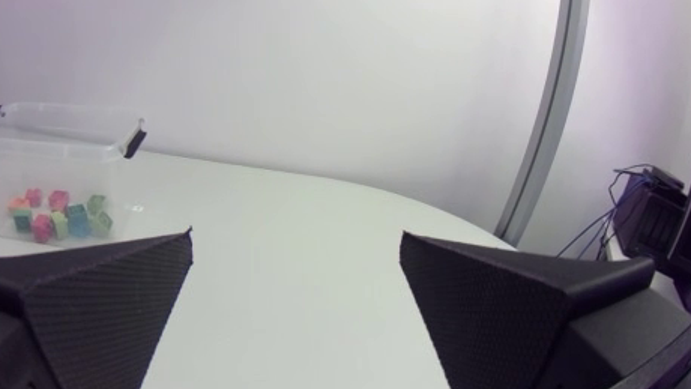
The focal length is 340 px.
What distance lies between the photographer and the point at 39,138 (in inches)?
16.00

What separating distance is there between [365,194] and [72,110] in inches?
25.00

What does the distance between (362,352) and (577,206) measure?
1.05 m

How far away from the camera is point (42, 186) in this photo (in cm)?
31.5

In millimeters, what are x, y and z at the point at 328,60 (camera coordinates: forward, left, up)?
(731, 35, 301)

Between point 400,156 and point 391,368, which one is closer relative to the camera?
point 391,368

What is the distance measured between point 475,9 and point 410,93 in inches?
11.07

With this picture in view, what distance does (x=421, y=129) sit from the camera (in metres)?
0.85

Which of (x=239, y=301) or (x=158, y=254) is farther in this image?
(x=239, y=301)

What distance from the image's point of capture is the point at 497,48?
776 mm

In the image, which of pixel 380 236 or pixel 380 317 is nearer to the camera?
pixel 380 317

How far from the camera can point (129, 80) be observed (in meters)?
0.66

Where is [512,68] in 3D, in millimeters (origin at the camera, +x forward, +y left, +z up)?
(807, -467, 324)

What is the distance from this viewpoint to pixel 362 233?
0.64 metres

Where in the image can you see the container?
(59,140)

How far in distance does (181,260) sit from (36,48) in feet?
3.17

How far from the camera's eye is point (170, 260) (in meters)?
0.08

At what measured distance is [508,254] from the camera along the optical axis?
0.234 feet
